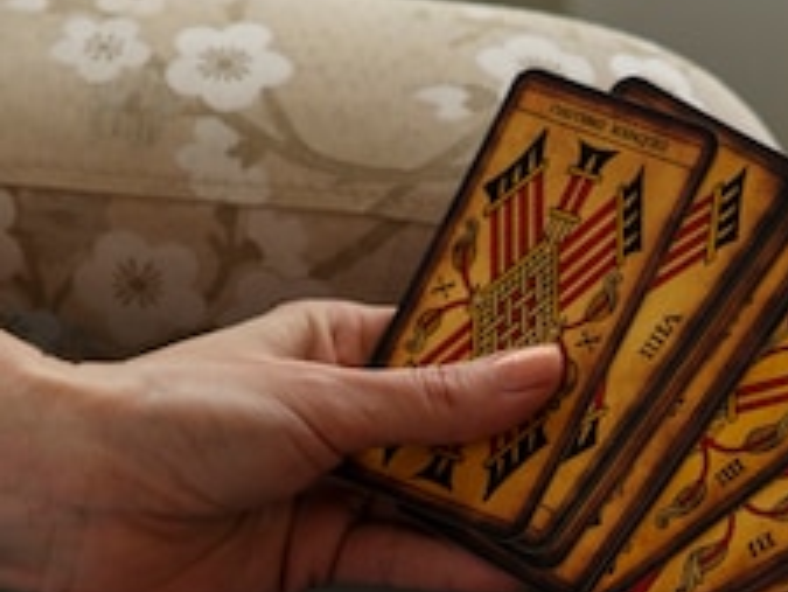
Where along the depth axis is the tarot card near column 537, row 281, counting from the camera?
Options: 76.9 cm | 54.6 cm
76.9 cm
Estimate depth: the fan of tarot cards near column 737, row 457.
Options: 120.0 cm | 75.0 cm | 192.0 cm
75.0 cm
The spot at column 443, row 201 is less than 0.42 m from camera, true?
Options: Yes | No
No
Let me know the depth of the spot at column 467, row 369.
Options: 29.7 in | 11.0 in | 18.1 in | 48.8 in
29.7 in
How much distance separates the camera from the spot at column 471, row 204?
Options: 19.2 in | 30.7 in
30.7 in
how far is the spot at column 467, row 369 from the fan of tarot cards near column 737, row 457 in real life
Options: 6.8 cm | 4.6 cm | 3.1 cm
6.8 cm
